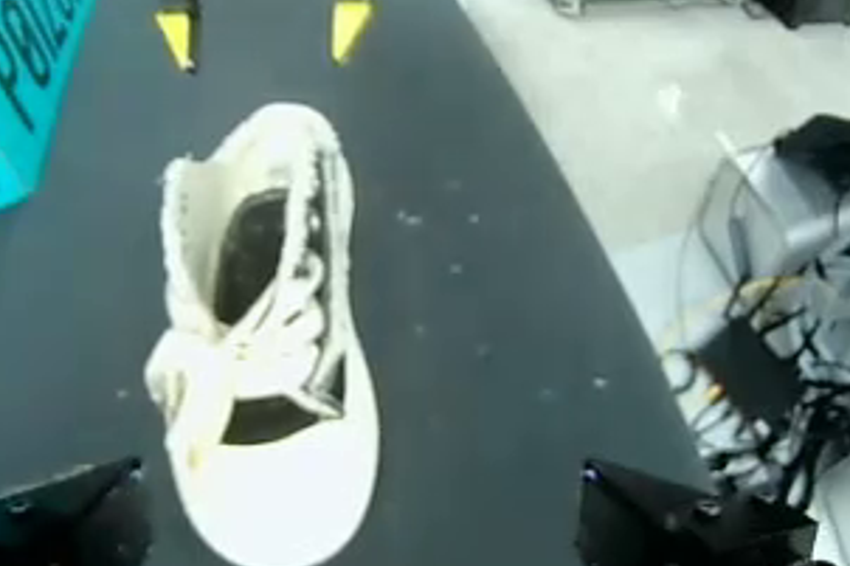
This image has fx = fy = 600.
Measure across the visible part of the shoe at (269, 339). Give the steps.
Physical size ≈ 9.0 cm
Edge pixels: (150, 353), (357, 330)
Apparent size = √((357 − 150)² + (353 − 330)²) = 208 px
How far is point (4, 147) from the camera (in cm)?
40.2
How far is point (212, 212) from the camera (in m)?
0.301
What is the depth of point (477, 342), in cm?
30.5
